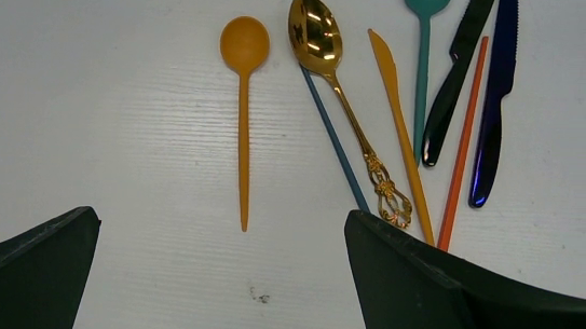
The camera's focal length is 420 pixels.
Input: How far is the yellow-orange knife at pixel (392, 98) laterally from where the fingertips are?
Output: right: 132 millimeters
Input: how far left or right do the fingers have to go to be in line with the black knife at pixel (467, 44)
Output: right: 197 millimeters
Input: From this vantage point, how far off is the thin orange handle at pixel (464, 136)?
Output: 336 millimeters
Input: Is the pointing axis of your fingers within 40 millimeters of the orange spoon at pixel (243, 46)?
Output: nope
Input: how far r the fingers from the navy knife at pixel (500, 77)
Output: 310 millimeters
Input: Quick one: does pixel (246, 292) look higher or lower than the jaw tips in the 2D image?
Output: lower
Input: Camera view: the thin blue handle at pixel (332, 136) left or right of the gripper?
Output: right
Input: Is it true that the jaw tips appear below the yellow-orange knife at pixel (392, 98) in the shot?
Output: yep
